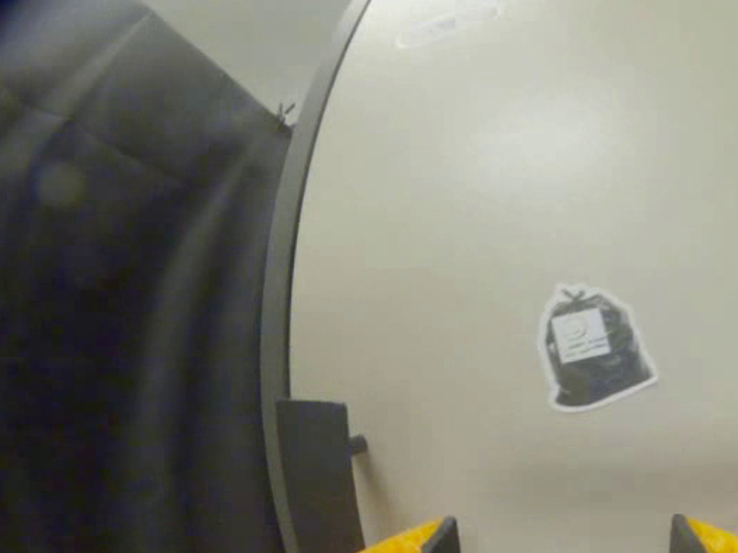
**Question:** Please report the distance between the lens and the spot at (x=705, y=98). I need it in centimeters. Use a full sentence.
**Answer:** Relative to the camera, the spot at (x=705, y=98) sits at a depth of 17.5 centimeters.

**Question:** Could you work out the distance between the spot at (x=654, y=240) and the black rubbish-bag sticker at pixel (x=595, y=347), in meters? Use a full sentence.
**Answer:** A string stretched from the spot at (x=654, y=240) to the black rubbish-bag sticker at pixel (x=595, y=347) would measure 0.061 meters.

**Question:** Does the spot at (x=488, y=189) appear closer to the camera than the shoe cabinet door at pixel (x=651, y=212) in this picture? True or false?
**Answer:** false

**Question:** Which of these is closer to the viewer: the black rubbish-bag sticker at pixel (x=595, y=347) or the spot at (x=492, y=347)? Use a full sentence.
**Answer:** The nearer to the camera, of the black rubbish-bag sticker at pixel (x=595, y=347) and the spot at (x=492, y=347), is the black rubbish-bag sticker at pixel (x=595, y=347).

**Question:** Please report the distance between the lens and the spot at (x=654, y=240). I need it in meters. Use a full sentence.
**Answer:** The camera is separated from the spot at (x=654, y=240) by 0.169 meters.

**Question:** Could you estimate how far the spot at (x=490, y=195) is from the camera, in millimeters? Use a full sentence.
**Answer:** The camera sees the spot at (x=490, y=195) at a depth of 227 millimeters.

